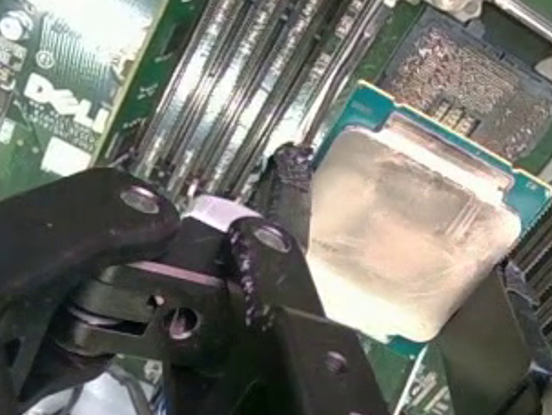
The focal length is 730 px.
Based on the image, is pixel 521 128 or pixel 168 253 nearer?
pixel 168 253

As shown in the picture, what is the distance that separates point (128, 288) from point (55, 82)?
0.136m

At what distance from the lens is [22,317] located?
84mm

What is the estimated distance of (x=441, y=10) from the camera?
198 millimetres

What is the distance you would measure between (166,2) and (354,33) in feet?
0.183

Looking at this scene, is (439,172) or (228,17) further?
(228,17)

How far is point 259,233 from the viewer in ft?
0.375

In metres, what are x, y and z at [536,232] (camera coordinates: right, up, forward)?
(0.084, -0.008, 0.229)

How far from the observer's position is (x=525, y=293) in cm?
14.2

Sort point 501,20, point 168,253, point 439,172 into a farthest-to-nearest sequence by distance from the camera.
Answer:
1. point 501,20
2. point 439,172
3. point 168,253

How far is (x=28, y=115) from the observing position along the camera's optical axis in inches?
9.00

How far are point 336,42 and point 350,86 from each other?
0.013 meters

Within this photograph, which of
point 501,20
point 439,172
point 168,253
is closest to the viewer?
point 168,253

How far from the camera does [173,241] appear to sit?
0.367ft

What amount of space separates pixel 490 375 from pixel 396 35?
0.109 meters

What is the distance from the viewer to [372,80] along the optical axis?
0.692ft

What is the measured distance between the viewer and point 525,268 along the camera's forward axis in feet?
0.774

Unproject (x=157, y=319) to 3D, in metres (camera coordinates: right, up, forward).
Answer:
(-0.017, -0.016, 0.105)

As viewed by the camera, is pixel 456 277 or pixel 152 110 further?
pixel 152 110

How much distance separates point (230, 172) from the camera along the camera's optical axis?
0.750ft

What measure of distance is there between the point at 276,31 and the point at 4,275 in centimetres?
14.0

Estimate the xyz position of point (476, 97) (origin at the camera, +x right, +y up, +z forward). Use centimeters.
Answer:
(5.8, 3.2, 20.8)

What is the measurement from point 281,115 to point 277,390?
0.145 m
